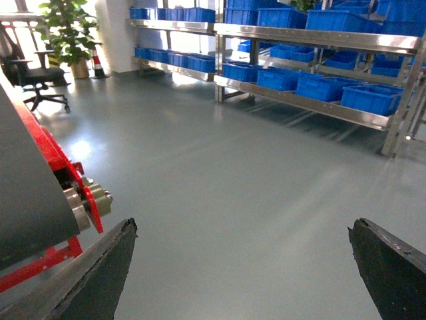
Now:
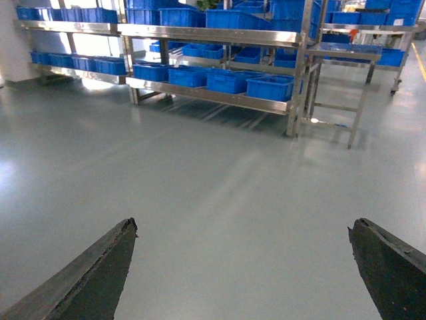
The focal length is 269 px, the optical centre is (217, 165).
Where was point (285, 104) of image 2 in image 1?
[387, 119]
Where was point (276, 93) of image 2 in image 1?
[377, 105]
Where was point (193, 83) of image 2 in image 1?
[282, 86]
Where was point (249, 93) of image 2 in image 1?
[344, 102]
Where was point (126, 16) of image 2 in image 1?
[224, 16]
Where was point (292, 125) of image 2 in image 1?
[390, 142]
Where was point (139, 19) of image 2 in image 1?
[236, 18]
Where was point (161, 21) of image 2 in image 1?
[258, 21]
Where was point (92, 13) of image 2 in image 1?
[193, 12]
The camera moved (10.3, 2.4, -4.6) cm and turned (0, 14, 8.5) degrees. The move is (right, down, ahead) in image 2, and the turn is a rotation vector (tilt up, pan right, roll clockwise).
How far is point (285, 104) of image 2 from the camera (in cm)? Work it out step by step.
In image 1: (387, 119)
Lens distortion: small
Without the rotation = (387, 119) rotated by (0, -14, -8.5) degrees = (299, 106)
Shift in x = 299 - 285 = 14 px
Pixels from centre = 299 - 217 = 82 px
Depth = (focal length * move right - pixels from centre * move ahead) / shift = (269 * 10.3 - 82 * (-4.6)) / 14 = (2770.7 - (-377.2)) / 14 = 3147.9 / 14 = 224.8 cm
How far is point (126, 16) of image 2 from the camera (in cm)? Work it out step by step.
In image 1: (224, 16)
Lens distortion: small
Without the rotation = (224, 16) rotated by (0, -14, -8.5) degrees = (134, 16)
Shift in x = 134 - 126 = 8 px, too small to triangulate
Estimated depth ~ 270.9 cm
